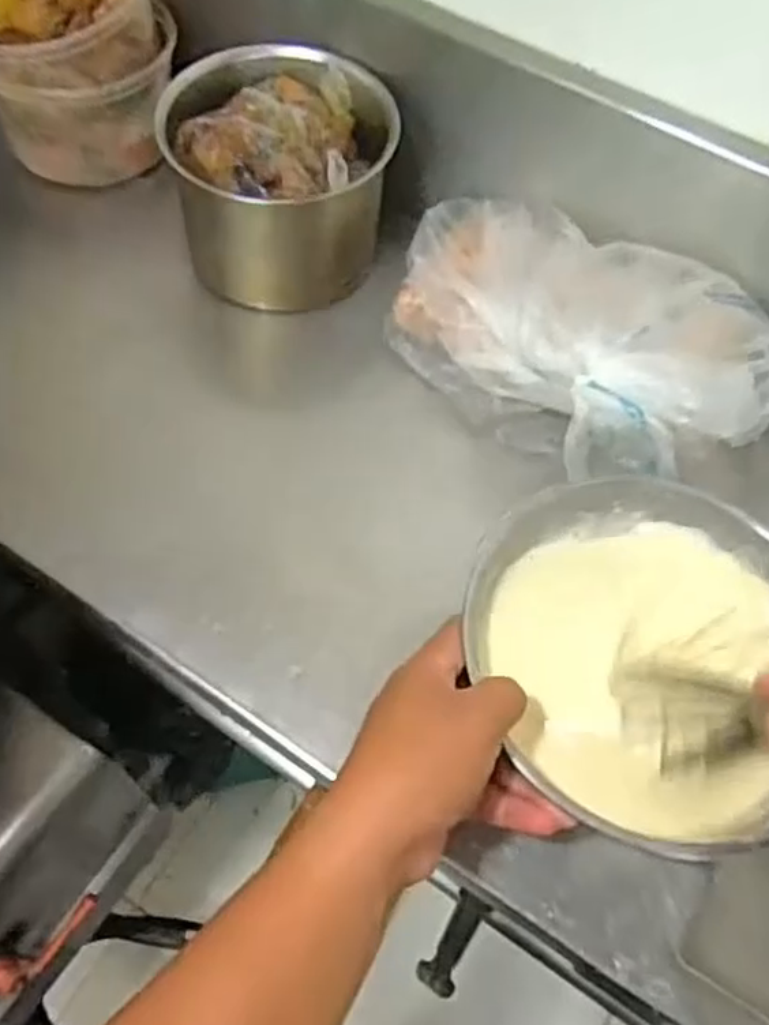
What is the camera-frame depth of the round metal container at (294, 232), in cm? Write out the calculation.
Edges: (277, 43), (277, 313)
Real size across the line of sight ≈ 18.5 cm
Size in pixels = 313 - 43 = 270 px
Focal length ≈ 880 px
Distance = focal length × real size / size in pixels = 880 × 18.5 / 270 = 60.3 cm
